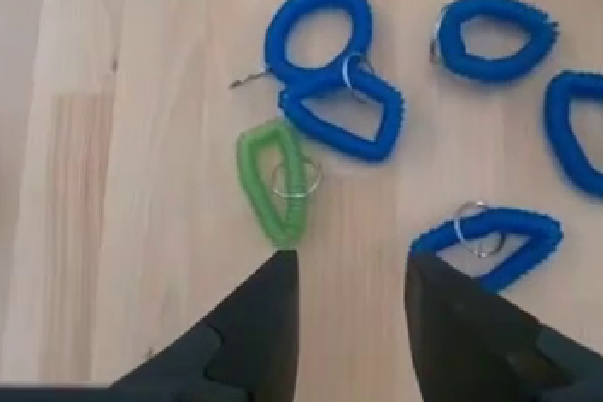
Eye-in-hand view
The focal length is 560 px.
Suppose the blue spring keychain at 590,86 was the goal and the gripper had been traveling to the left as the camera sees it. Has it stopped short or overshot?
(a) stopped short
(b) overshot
b

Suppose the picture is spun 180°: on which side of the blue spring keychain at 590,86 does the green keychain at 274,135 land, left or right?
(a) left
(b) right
b

